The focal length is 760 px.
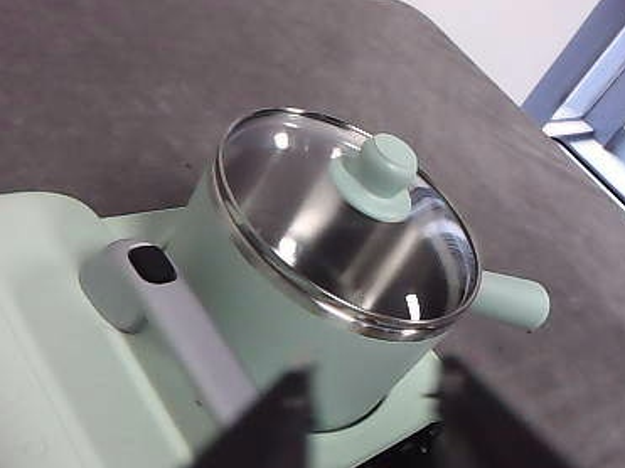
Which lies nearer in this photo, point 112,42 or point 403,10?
point 112,42

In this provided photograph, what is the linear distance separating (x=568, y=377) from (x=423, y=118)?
1.163 ft

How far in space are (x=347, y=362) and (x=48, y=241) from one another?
0.494 feet

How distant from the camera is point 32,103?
1.875 feet

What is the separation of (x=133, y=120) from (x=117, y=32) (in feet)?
0.40

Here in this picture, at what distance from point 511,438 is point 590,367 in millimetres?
631

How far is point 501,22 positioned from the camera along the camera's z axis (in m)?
1.38

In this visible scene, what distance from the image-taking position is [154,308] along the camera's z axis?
0.32m

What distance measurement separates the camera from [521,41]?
149.2cm

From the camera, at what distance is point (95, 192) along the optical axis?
53.7 centimetres

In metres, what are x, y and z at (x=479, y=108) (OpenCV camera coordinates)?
(0.216, -0.163, 0.974)

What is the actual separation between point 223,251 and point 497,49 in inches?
48.17

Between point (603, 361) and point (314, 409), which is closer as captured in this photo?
point (314, 409)

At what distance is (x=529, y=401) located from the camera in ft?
1.97

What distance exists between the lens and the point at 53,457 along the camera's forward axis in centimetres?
29.7

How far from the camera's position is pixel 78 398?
318 mm

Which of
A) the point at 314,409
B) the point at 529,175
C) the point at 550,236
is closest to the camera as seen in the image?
the point at 314,409

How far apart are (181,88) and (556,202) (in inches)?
18.16

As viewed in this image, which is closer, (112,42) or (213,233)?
(213,233)

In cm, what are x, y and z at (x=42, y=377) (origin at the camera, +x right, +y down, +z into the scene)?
(-10.6, 5.7, 31.8)

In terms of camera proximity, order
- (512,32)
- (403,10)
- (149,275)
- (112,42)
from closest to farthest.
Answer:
(149,275)
(112,42)
(403,10)
(512,32)

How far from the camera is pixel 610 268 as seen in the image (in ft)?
2.72

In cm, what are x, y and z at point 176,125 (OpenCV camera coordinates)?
(-11.1, -8.9, 63.5)
